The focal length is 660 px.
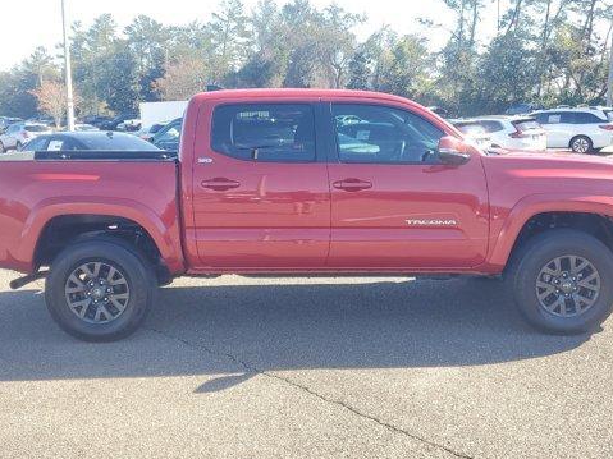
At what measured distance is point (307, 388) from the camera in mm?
4360

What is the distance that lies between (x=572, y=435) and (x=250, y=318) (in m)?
2.93

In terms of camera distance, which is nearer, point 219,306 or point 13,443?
point 13,443

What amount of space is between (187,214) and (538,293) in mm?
2819

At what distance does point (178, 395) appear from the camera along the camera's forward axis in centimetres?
428

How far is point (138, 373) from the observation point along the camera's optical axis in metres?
4.65

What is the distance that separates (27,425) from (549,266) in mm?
3918

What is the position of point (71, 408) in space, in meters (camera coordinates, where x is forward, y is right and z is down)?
(4.12, -1.46, 1.11)

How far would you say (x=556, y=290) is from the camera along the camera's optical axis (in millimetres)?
5285

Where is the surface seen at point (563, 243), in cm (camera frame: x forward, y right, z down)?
(519, 200, 11)

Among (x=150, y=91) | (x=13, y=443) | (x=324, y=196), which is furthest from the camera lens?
(x=150, y=91)

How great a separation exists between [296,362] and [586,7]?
54.1 meters

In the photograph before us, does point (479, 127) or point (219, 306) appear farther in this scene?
point (479, 127)

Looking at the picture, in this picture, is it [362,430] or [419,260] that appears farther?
[419,260]

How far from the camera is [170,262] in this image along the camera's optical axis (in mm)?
5243

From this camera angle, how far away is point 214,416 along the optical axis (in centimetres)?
399

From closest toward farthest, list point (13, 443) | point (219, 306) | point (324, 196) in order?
point (13, 443), point (324, 196), point (219, 306)

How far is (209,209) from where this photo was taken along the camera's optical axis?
5110 mm

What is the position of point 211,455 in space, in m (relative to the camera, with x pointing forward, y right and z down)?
(3.54, -0.50, 1.20)

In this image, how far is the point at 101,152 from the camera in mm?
5864

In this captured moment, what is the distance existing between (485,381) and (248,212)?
6.91 ft

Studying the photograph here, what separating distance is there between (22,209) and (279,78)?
5668 cm

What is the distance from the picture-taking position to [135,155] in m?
5.91
